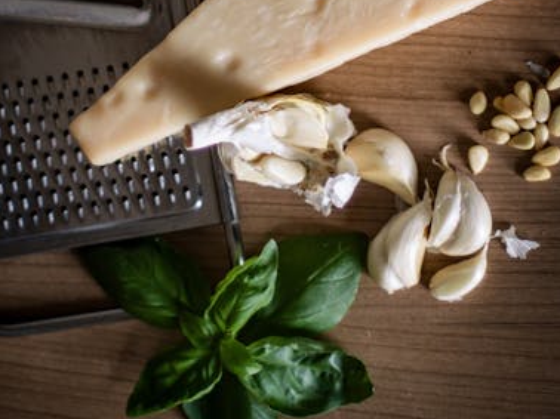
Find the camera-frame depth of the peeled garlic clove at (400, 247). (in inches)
Approximately 19.6 in.
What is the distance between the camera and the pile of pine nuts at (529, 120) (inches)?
Approximately 19.9 in.
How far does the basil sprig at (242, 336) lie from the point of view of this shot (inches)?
Approximately 20.0 in.
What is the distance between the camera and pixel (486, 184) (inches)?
Approximately 20.2 in.
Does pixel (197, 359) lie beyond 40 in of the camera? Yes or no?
No.
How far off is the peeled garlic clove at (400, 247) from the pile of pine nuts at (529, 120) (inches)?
Approximately 2.3 in.
